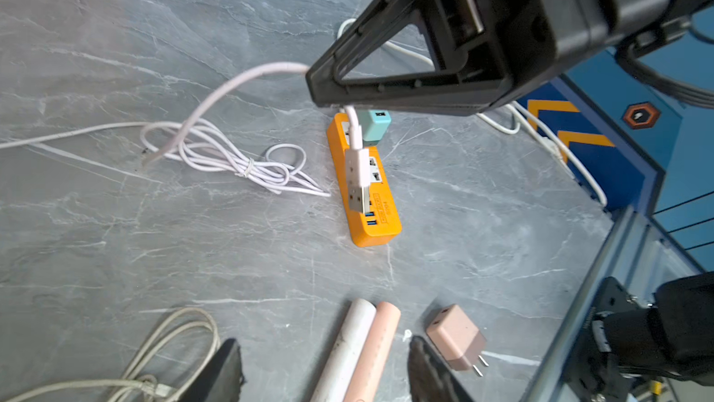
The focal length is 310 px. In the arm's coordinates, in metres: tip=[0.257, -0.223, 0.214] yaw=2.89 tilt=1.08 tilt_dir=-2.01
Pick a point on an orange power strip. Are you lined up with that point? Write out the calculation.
Orange power strip: at (377, 227)
Where the gripper would land, going straight down: (246, 378)
Offset right in the picture: about 0.116 m
Offset up in the picture: about 0.130 m
Picture right, in the arm's axes = (cos(yaw), sin(yaw)) = (cos(2.89), sin(2.89)) = (-0.969, 0.249)
Picture up, in the arm's axes = (-sin(yaw), cos(yaw)) = (-0.249, -0.969)
Move = offset right * picture right + offset up * picture up = 0.116 * (-0.969, 0.249) + 0.130 * (-0.249, -0.969) = (-0.145, -0.097) m
Goal = tip + move = (0.257, -0.223) + (-0.145, -0.097) = (0.112, -0.320) m
Distance to move = sqrt((-0.145)^2 + (-0.097)^2) = 0.174 m
Lined up (within 0.02 m)? 0.174 >= 0.02, so no
